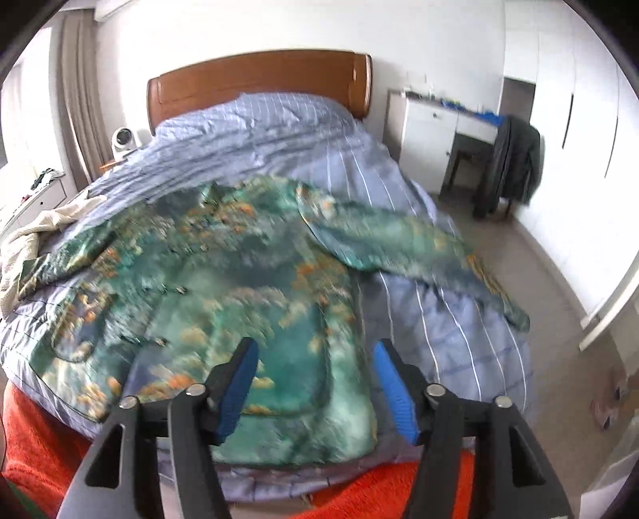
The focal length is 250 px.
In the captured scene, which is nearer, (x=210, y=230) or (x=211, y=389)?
(x=211, y=389)

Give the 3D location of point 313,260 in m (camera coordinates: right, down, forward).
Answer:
(-0.002, -0.023, 0.372)

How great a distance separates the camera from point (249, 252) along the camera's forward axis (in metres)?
0.381

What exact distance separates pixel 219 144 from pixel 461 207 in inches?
68.72

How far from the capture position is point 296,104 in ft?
4.091

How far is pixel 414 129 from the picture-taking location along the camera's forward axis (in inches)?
52.06

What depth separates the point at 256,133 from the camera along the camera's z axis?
1097mm

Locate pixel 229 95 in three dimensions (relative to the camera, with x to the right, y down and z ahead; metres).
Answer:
(-0.628, -1.325, 1.364)

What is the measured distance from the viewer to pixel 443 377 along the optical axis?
236 millimetres

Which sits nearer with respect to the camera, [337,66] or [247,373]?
[247,373]

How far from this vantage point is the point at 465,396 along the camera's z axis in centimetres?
21.2

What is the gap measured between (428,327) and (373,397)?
0.128 metres

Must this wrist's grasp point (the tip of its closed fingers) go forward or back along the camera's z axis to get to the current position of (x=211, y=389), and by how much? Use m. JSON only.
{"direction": "back", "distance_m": 0.058}

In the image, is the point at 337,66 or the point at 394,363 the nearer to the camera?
the point at 394,363

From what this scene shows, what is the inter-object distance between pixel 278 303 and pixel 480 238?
158.6 centimetres

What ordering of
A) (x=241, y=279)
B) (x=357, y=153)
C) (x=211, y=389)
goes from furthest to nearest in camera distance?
1. (x=357, y=153)
2. (x=241, y=279)
3. (x=211, y=389)

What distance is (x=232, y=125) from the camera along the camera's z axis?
4.009 feet

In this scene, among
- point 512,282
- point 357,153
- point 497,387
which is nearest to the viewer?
point 497,387

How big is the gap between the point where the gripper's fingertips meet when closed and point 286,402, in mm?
117

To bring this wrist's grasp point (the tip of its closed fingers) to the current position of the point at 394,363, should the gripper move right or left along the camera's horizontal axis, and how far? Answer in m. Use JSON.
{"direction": "right", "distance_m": 0.031}

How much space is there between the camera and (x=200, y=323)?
27.7cm

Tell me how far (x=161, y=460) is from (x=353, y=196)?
60.3 centimetres

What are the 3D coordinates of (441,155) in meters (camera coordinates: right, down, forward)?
(0.904, -0.860, 1.432)

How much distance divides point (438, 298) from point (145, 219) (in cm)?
60.7

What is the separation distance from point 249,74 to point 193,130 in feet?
2.015

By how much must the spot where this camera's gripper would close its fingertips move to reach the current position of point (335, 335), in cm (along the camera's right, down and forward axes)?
(2.1, 2.8, 12.8)

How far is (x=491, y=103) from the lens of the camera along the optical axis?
1378 millimetres
